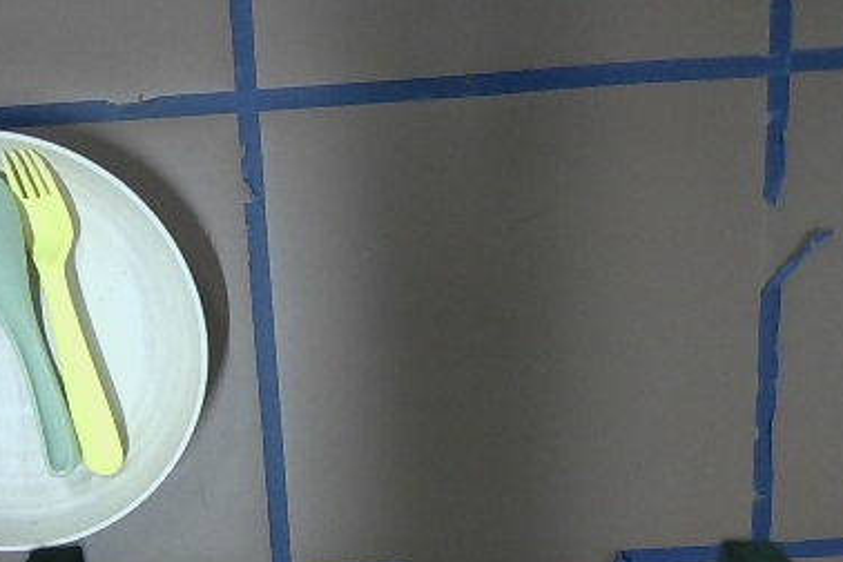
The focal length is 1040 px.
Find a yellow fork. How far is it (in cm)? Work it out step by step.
Position in the image: (30, 175)
Opposite edges: (27, 150), (113, 473)
Size in the image = √((113 − 27)² + (473 − 150)²) = 334 px
True size ≈ 15.8 cm
Depth = focal length × true size / size in the image = 1040 × 15.8 / 334 = 49.2 cm
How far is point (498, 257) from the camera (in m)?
0.489
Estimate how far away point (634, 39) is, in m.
0.466
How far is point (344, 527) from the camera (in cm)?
52.2
